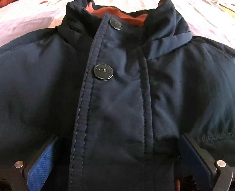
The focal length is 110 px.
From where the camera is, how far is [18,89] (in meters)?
0.097

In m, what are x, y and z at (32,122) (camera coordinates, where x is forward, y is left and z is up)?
(0.093, 0.085, -0.028)

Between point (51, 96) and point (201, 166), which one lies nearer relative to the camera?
point (201, 166)

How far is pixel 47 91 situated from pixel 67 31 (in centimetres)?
10.0

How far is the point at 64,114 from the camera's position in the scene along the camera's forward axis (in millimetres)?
103

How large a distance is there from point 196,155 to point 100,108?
0.082 metres

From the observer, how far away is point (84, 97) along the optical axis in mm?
93

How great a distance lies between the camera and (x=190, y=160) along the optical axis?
0.229 ft

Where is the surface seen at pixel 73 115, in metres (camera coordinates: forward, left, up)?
(0.103, 0.041, -0.019)

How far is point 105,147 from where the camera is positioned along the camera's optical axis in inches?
3.18

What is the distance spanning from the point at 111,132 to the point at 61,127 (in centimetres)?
4.9

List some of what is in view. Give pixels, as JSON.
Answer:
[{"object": "padded navy jacket", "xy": [120, 89]}]

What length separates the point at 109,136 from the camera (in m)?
0.084

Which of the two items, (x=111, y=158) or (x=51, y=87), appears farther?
(x=51, y=87)

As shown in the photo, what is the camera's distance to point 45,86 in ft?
0.353

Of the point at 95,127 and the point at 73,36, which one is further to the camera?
the point at 73,36

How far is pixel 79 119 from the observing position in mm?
85

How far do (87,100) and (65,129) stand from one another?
0.120 feet
